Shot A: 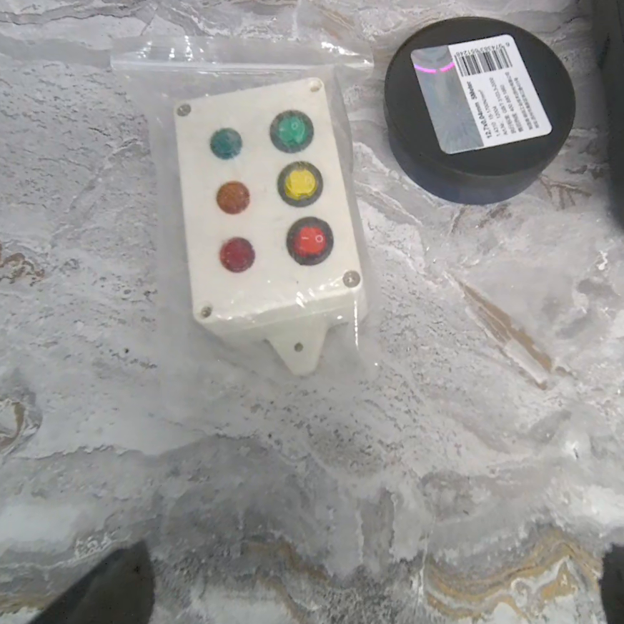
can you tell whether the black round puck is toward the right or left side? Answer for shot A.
right

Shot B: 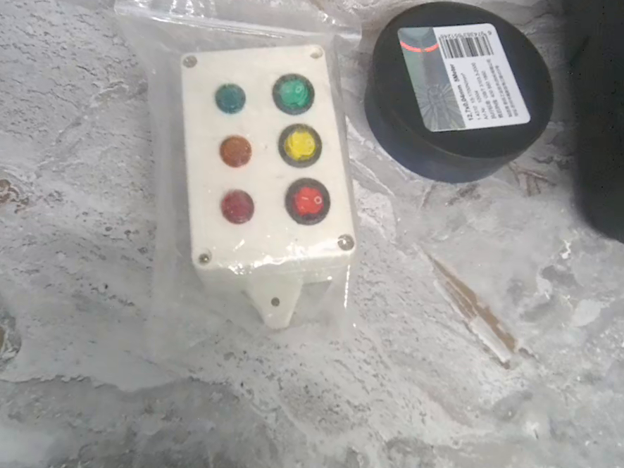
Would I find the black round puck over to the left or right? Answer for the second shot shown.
right

